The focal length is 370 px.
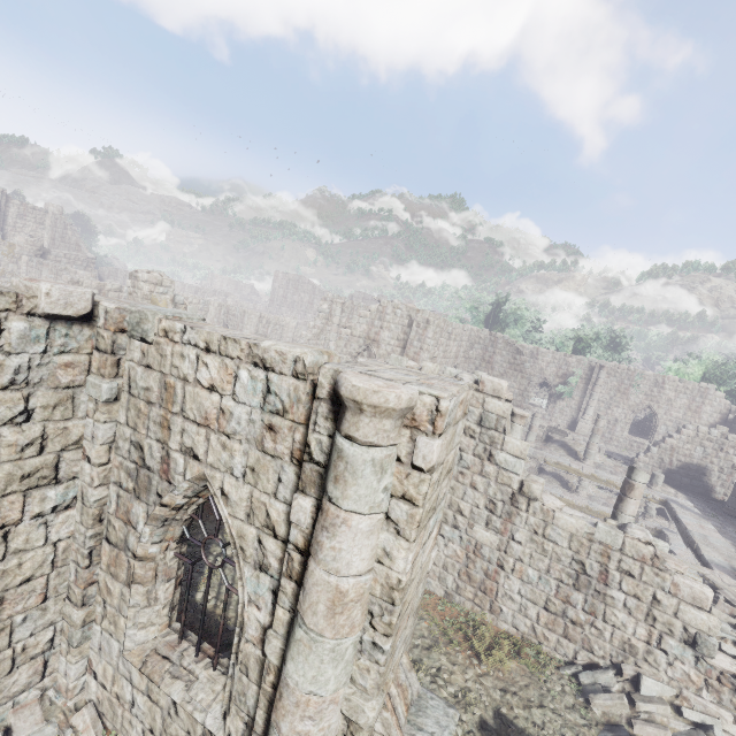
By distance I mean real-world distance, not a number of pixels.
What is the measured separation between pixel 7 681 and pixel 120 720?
170cm

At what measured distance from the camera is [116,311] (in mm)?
5055

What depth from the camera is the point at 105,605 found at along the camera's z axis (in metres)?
5.73

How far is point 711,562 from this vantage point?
12672 mm

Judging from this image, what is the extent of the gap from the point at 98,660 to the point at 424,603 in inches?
284

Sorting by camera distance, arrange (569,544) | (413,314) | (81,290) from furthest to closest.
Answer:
1. (413,314)
2. (569,544)
3. (81,290)

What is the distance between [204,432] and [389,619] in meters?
3.02

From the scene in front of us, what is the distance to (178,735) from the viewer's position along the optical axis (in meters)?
5.13

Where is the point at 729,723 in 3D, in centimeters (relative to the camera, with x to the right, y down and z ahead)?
(713, 702, 726)

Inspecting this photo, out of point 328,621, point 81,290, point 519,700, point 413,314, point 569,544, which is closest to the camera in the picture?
point 328,621

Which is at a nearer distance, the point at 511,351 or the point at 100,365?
the point at 100,365

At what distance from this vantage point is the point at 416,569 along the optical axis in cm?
377

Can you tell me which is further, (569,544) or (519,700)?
(569,544)

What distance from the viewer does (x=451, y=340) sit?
82.1 ft

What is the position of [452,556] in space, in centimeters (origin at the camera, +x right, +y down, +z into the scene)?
(229, 510, 998)

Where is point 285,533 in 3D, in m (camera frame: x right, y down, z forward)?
(-0.94, 1.88, 4.19)

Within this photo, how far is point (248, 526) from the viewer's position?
4426 millimetres

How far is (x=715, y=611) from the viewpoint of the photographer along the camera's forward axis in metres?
8.98

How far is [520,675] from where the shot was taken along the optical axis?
26.8 feet

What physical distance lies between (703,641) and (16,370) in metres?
12.8

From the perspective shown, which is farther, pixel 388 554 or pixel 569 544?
pixel 569 544

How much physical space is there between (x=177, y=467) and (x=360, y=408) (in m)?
3.26

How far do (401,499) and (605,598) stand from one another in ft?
27.1
